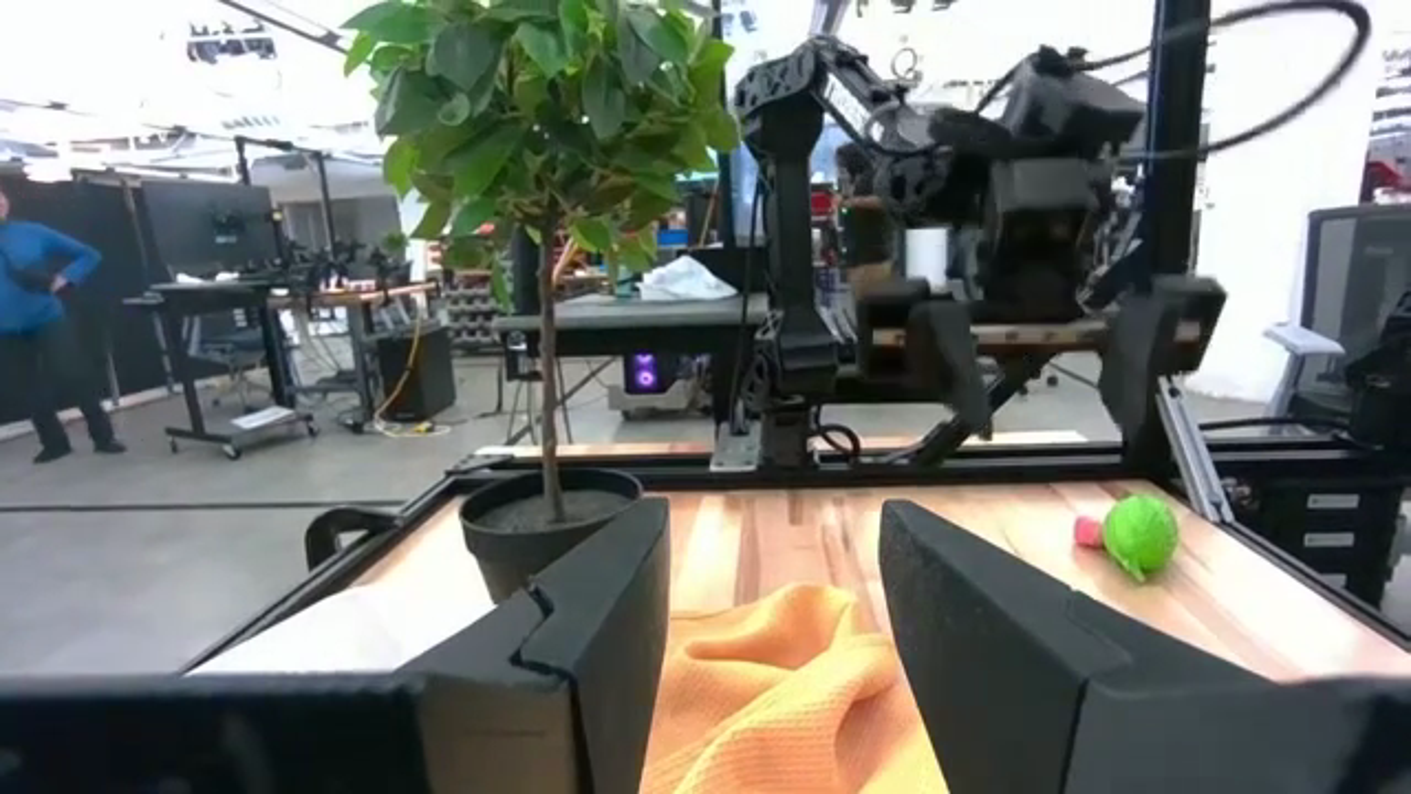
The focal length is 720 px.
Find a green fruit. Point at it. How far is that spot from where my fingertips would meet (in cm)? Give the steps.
Where the fingertips would meet: at (778, 528), depth: about 11.0 cm
Green fruit: at (1138, 528), depth: about 55.3 cm
Ahead = object depth - fingertip depth = 55.3 - 11.0 = 44.3 cm
Right of the fingertips: about 32.3 cm
Down from the fingertips: about 7.8 cm
Straight-line distance = sqrt(ahead^2 + right^2 + down^2) = sqrt(44.3^2 + 32.3^2 + 7.8^2) = 55.4 cm
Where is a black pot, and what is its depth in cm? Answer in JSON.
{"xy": [516, 554], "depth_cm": 46.2}
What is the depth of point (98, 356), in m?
3.89
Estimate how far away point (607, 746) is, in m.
0.07
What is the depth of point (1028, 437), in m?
0.85
